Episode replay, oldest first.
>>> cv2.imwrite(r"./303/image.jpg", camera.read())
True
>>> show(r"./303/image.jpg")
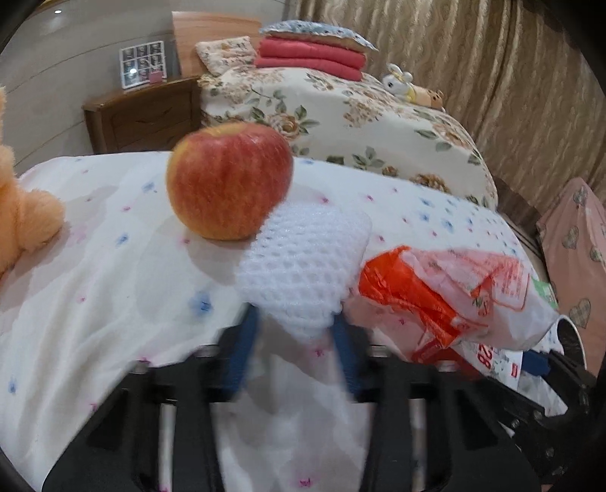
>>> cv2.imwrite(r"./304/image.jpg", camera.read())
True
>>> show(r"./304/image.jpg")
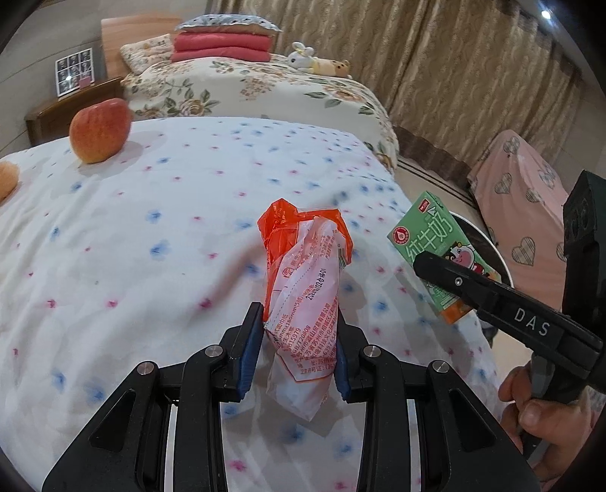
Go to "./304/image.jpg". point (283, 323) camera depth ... 8.8 centimeters
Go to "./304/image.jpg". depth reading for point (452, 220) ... 13.0 centimeters
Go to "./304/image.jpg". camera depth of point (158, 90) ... 81.9 centimeters
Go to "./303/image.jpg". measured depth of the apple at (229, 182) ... 11.8 centimeters
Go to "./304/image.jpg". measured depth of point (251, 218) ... 19.2 centimeters
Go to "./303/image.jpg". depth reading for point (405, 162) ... 70.2 centimeters
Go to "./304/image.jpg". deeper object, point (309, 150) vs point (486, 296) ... point (309, 150)
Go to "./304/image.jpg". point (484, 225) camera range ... 141.3 centimeters
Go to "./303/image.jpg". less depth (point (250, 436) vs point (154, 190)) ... point (250, 436)
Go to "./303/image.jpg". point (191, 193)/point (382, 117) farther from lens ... point (382, 117)
